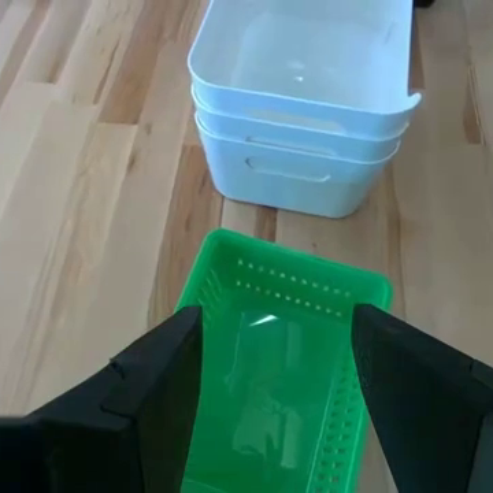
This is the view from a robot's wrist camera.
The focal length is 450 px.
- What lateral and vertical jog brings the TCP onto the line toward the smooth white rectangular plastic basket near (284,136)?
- Right: 0.014 m, then up: 0.028 m
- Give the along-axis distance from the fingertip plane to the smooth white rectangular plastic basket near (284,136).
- 0.184 m
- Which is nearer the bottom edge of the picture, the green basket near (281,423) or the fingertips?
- The green basket near (281,423)
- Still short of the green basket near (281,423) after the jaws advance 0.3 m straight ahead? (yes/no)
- No
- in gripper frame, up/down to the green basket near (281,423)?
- Down: 0.144 m
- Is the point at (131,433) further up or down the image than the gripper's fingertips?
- Down
